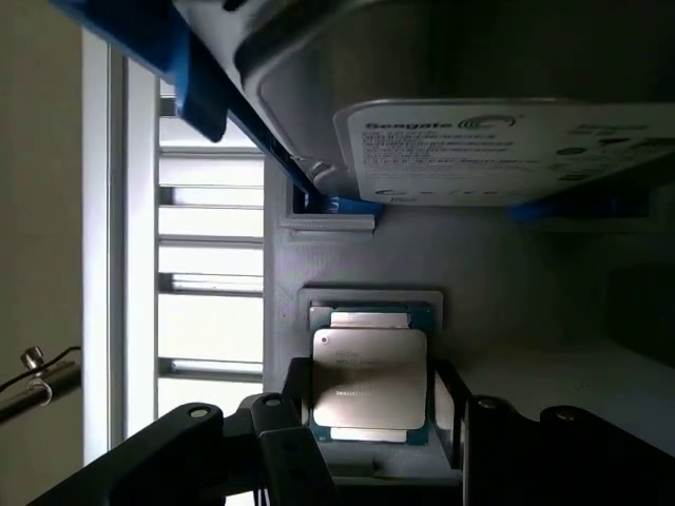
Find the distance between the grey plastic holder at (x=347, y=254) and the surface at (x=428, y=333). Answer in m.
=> about 0.047 m
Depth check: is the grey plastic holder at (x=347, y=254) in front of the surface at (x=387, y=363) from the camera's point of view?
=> no
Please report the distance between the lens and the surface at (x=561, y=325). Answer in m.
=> about 0.172 m
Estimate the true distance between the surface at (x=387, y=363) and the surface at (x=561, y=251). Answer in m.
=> about 0.088 m
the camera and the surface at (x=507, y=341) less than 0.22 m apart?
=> yes
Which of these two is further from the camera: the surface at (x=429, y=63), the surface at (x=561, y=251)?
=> the surface at (x=561, y=251)
